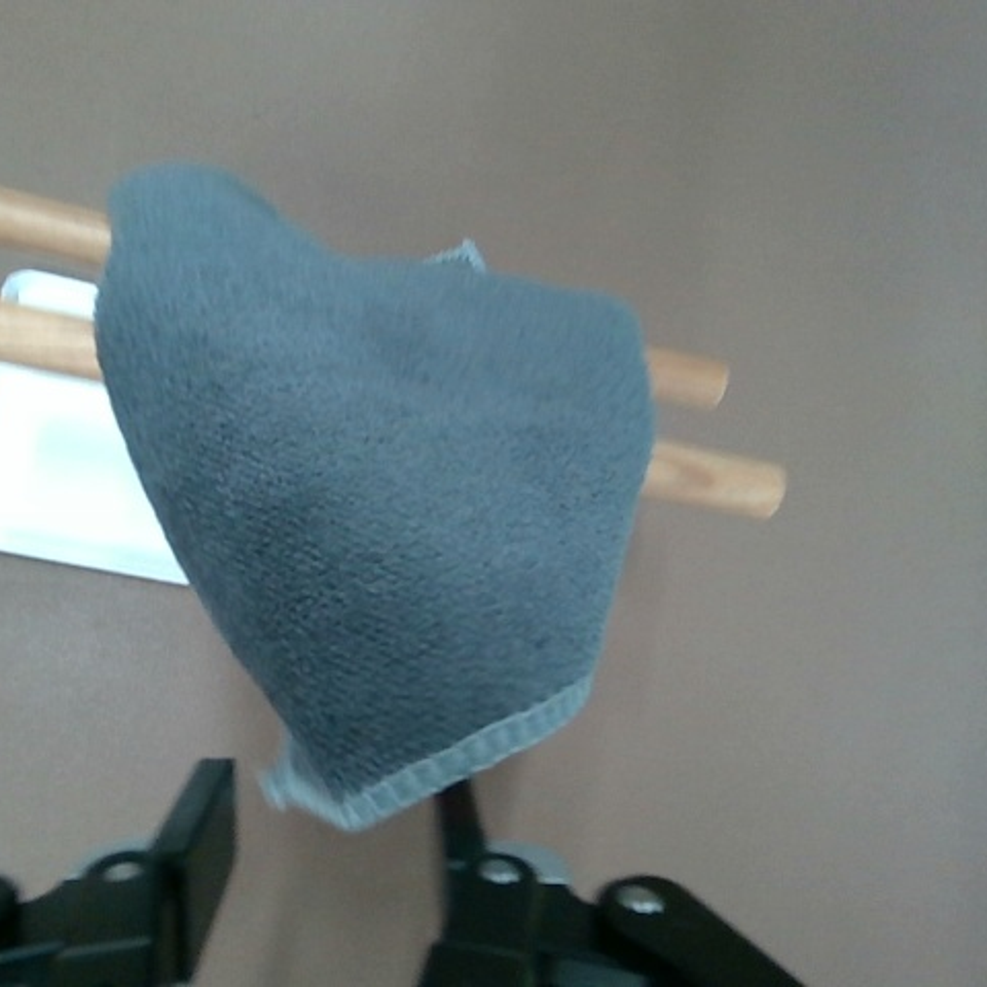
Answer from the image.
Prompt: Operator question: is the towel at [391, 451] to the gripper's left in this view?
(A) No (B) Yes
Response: A

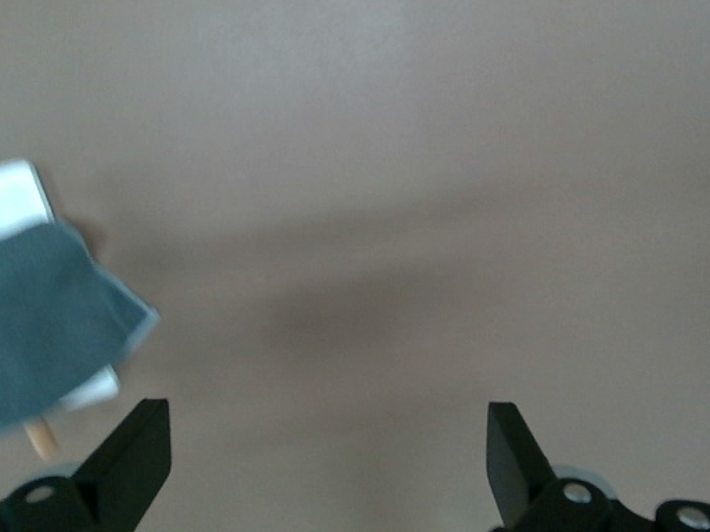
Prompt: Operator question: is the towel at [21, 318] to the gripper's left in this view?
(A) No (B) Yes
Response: B

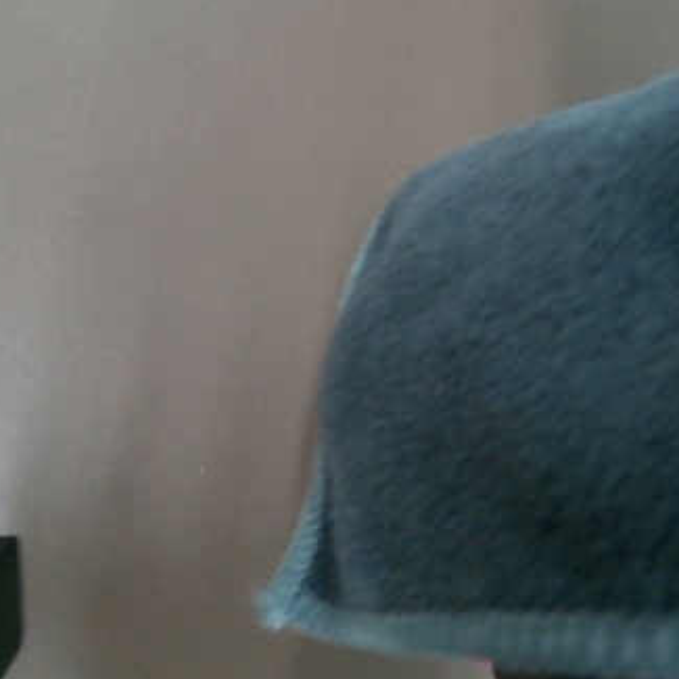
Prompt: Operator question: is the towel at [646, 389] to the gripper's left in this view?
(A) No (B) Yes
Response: A

